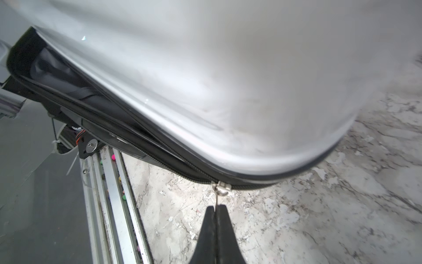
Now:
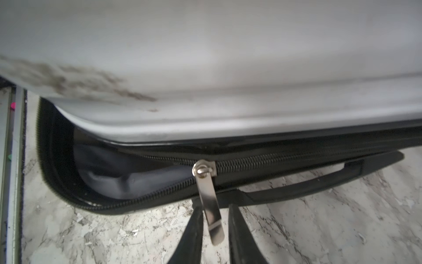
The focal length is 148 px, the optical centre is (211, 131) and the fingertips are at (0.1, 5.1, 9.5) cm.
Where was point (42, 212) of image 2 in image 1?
[161, 236]
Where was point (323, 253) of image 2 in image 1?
out of view
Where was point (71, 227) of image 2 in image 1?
[188, 245]
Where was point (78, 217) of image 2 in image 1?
[191, 234]
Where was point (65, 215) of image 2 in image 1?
[180, 235]
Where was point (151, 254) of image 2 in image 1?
[270, 256]
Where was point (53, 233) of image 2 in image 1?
[176, 252]
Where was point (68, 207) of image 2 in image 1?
[180, 228]
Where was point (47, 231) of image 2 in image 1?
[171, 251]
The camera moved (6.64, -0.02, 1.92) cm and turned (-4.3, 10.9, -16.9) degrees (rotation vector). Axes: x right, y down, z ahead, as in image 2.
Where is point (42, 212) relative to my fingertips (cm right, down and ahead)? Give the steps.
Match in image 1: (161, 236)
Lens distortion: small
With the camera's turn undone = (161, 236) rotated by (4.3, -10.9, 16.9) degrees = (101, 206)
Shift in x = 101 − 42 = 59 px
Pixels from centre = 101 − 211 = -110 px
Depth = (focal length × move right − pixels from centre × move ahead) / shift = (148 × 6.64 − (-110) × 1.92) / 59 = (982.72 − (-211.2)) / 59 = 1193.92 / 59 = 20.2 cm
Right of the camera ≈ -23.2 cm
Down from the camera ≈ 10.4 cm
Offset = (right, down, depth) − fingertips = (-23.2, 10.4, 20.2) − (0.1, 5.1, 9.5) = (-23.3, 5.3, 10.7) cm
Between the fingers? no
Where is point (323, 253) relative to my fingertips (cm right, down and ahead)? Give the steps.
Match in image 1: out of view, so can't triangulate
Depth ≈ 18.4 cm
Right of the camera ≈ 13.9 cm
Down from the camera ≈ 14.3 cm
Offset = (right, down, depth) − fingertips = (13.9, 14.3, 18.4) − (0.1, 5.1, 9.5) = (13.8, 9.2, 8.9) cm
Between the fingers? no
